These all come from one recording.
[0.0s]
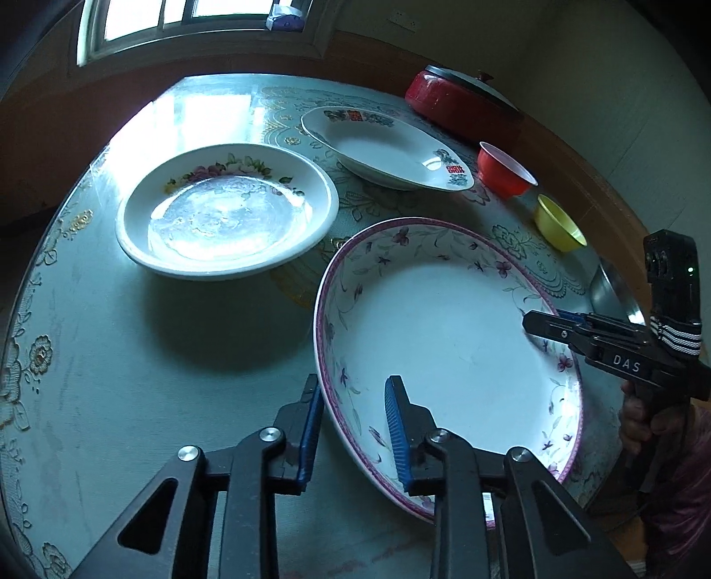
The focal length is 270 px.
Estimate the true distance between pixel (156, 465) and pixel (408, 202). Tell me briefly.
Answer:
Around 29 cm.
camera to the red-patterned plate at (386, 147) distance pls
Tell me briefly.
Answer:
Depth: 31 cm.
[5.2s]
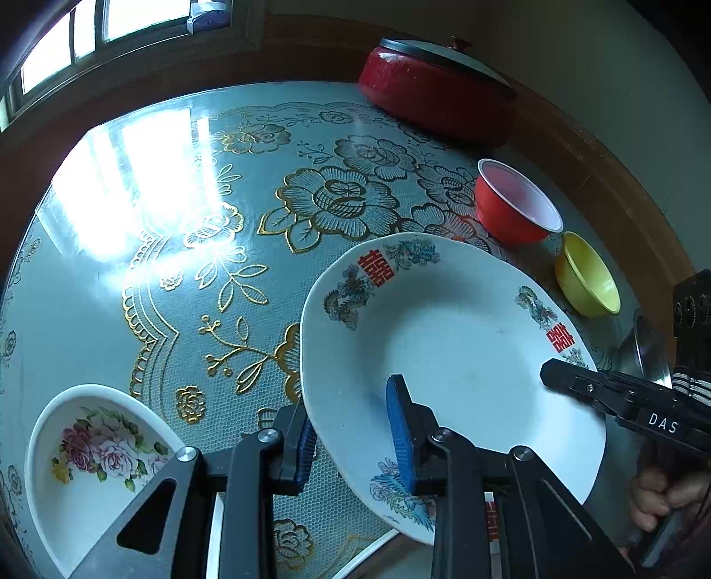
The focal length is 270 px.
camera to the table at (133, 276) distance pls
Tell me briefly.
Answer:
16 cm.
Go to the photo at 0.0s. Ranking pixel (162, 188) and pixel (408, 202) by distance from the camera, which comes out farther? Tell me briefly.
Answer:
Pixel (408, 202), by depth.
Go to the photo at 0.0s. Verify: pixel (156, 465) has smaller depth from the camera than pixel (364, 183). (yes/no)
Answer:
yes
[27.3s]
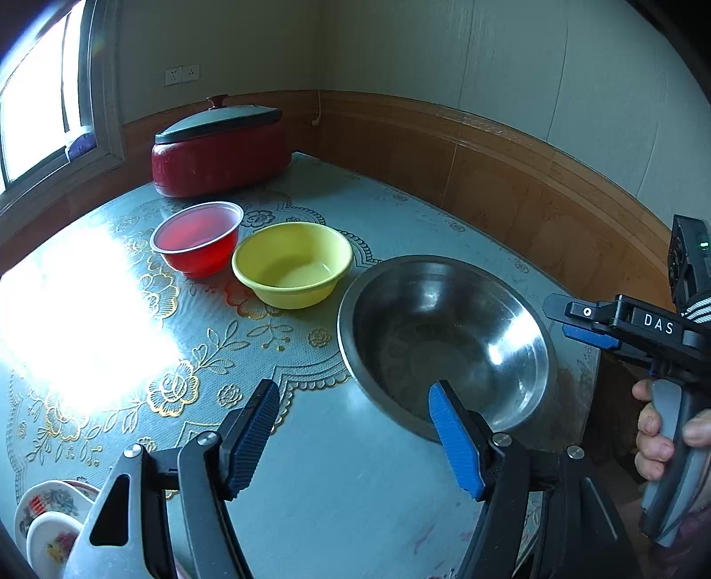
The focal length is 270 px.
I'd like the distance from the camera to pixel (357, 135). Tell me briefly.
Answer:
About 126 cm.
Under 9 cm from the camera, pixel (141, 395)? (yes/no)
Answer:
no
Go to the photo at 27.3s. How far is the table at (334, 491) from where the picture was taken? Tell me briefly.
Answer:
Roughly 16 cm from the viewpoint.
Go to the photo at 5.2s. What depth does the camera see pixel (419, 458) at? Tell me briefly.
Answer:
Approximately 7 cm.
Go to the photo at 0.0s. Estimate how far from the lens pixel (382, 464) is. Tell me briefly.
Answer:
Roughly 11 cm.
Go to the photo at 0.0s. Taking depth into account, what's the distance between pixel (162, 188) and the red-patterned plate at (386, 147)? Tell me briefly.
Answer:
They're about 27 cm apart.
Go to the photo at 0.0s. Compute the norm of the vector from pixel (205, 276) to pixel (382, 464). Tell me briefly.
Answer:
Approximately 12 cm.
